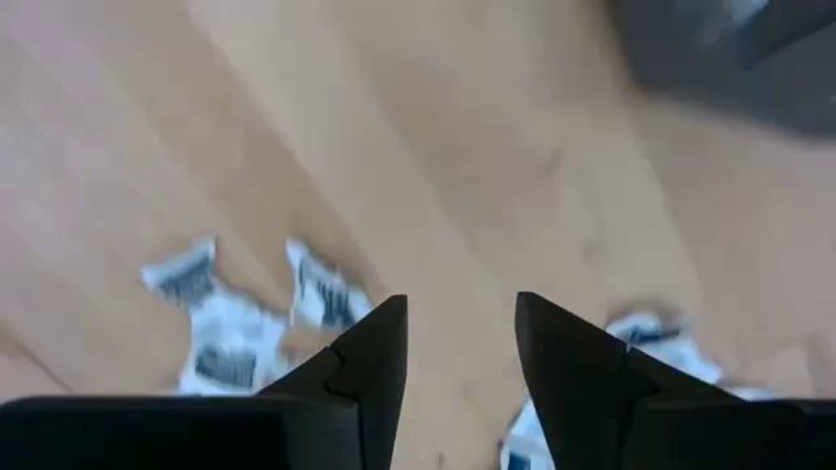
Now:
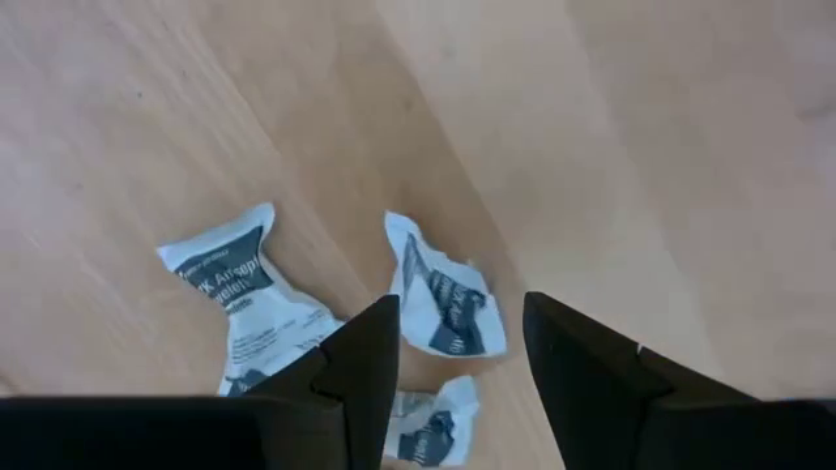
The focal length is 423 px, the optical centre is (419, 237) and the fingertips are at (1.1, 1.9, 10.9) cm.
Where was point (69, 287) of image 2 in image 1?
[78, 298]
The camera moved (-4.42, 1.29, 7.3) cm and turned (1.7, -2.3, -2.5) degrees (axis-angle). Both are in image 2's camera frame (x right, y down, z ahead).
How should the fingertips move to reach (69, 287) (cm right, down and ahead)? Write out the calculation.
Same point in image 1: (78, 298)
Lens distortion: small
With the camera's turn undone = (78, 298) rotated by (-1.7, 2.3, 2.5) degrees = (101, 295)
Shift in x = 101 - 69 = 32 px
Pixels from centre = 101 - 419 = -318 px
Depth = (focal length × move right - pixels from centre × move ahead) / shift = (423 × (-4.42) - (-318) × 7.3) / 32 = (-1869.66 - (-2321.4)) / 32 = 451.74 / 32 = 14.1 cm
Right of the camera = (x - centre x) × depth / focal length = (69 - 419) × 14.1 / 423 = -11.7 cm
Down from the camera = (y - centre y) × depth / focal length = (287 - 237) × 14.1 / 423 = 1.7 cm
Offset = (right, down, depth) - fingertips = (-11.7, 1.7, 14.1) - (1.1, 1.9, 10.9) = (-12.8, -0.2, 3.2) cm
Between the fingers? no
